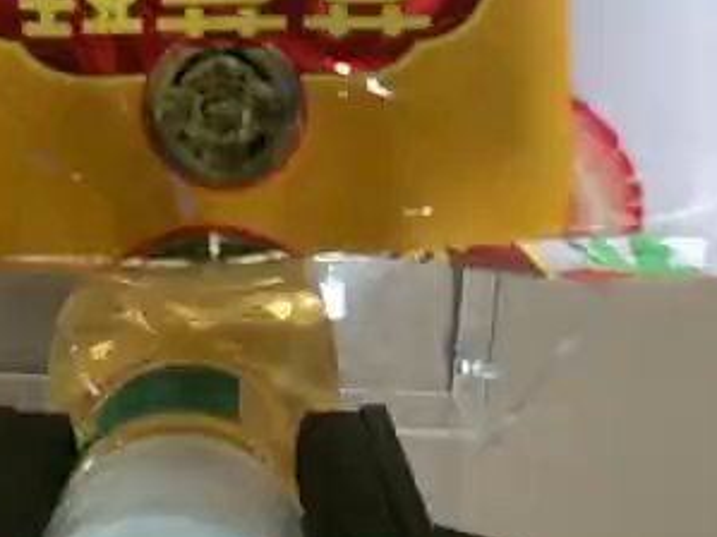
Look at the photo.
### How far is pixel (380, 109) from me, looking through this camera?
105 mm

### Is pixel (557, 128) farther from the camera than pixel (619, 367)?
no

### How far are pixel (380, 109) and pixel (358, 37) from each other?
9 mm

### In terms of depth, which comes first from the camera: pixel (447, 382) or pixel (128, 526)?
pixel (128, 526)

